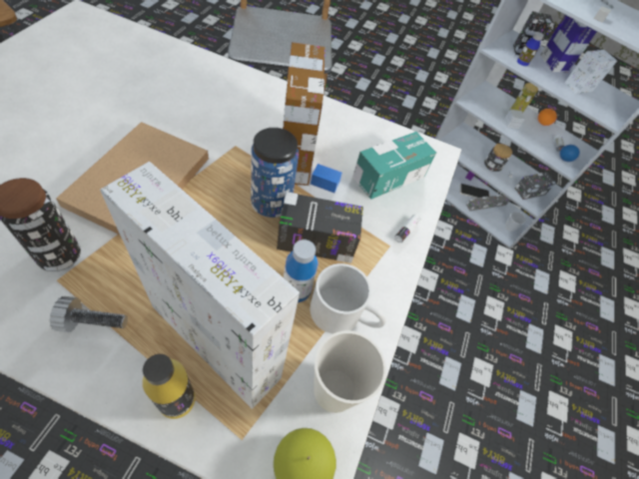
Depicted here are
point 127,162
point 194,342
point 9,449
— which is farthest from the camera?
point 9,449

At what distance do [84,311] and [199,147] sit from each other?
356 mm

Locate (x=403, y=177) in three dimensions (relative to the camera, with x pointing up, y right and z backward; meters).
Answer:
(0.120, 0.162, -0.806)

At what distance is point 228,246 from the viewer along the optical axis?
38.8cm

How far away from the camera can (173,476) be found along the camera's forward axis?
1.280 metres

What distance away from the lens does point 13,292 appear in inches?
24.11

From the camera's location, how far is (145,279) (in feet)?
1.742

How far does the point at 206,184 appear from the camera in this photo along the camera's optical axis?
77.0cm

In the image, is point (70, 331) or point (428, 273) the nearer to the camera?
point (70, 331)

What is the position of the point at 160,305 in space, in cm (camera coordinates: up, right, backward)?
(-9.0, -21.7, -57.2)

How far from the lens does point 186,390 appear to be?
0.494 meters

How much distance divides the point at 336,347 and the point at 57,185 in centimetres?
56.0

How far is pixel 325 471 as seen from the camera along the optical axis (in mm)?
482

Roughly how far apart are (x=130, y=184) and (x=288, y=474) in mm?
360

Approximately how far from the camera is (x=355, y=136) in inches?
35.44

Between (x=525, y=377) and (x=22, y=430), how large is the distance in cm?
173.5

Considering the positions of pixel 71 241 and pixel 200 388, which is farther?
pixel 71 241
